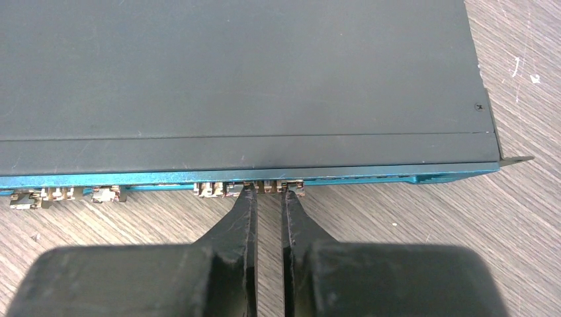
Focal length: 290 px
Prompt: Give me the depth of pixel (517, 69). [centimetres]
Response: 21.4

Prompt: From where this photo was taken, how far away is pixel (526, 300)? [centimetres]
Response: 17.4

Prompt: Pixel (81, 91) and pixel (338, 217): which of them is farther from the lens?
Response: pixel (338, 217)

Prompt: Give the depth of pixel (309, 206) relative to the camera. [centimetres]
Response: 17.4

Prompt: Is pixel (426, 164) at less than 20 cm from the camera?
Response: yes

Prompt: Report the depth value at pixel (113, 60). [centimetres]
Response: 14.1

Prompt: How long would a straight line from pixel (309, 206) to pixel (113, 60) be? [centimetres]
Response: 13.2

